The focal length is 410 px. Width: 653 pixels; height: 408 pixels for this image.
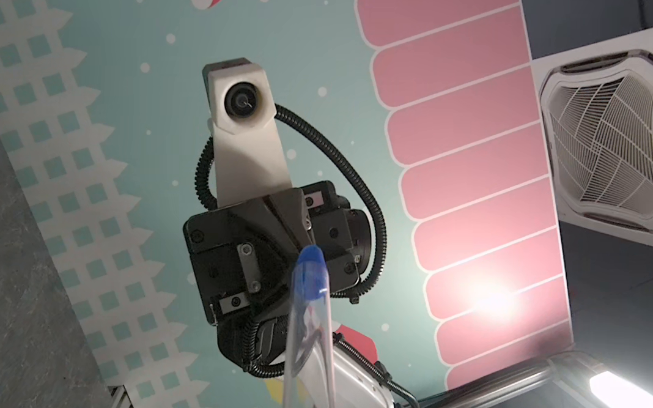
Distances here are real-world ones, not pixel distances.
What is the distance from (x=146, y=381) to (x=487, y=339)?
0.70 m

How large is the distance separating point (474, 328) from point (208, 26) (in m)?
0.76

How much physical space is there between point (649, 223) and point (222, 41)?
2.14 metres

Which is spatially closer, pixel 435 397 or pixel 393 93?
pixel 393 93

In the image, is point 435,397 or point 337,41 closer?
point 337,41

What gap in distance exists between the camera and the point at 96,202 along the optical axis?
70.3 cm

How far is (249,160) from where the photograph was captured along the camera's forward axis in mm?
253

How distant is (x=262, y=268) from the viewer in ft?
0.82

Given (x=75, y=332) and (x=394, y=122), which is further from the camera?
(x=394, y=122)

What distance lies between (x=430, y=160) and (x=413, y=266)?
198 mm

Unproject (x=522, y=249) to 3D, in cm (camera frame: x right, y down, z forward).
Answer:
(39.9, 9.0, 86.6)

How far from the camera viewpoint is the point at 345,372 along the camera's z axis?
381mm

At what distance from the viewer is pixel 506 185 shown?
2.760 feet

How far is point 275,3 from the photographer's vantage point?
0.72 metres

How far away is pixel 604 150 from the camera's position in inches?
84.36

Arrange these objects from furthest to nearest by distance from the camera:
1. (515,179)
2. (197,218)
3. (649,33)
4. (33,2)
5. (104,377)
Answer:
(649,33), (515,179), (104,377), (33,2), (197,218)

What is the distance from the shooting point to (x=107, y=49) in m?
0.68

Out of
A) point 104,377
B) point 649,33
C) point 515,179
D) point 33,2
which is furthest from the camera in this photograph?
point 649,33

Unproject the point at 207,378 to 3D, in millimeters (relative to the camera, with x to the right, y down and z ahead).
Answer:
(-236, 323, 785)

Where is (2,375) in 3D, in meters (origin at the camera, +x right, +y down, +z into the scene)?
(-0.395, 0.195, 0.469)

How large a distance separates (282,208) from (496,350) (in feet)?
2.62

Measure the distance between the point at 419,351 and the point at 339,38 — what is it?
1.971ft

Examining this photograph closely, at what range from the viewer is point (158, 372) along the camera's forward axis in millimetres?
765
